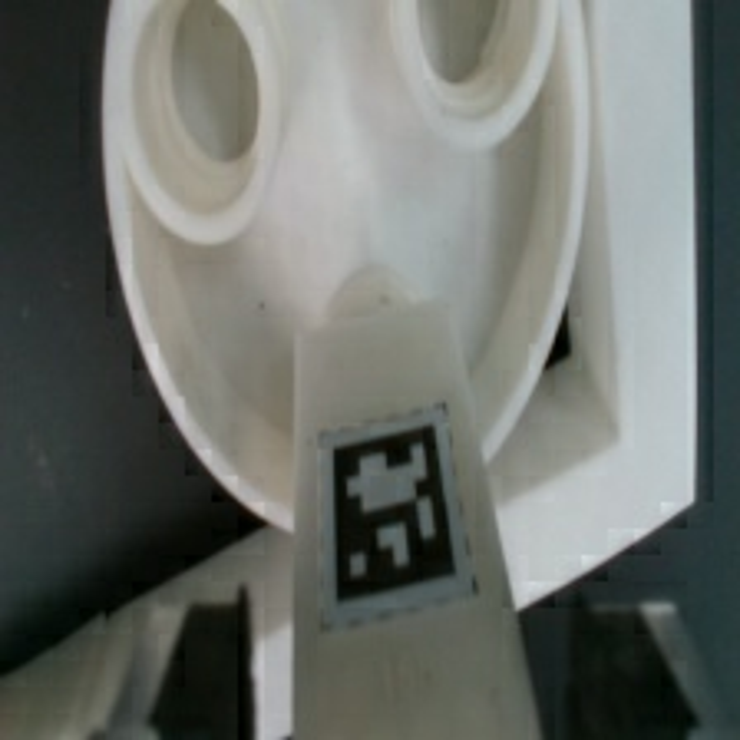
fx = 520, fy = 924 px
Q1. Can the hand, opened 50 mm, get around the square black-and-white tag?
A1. yes

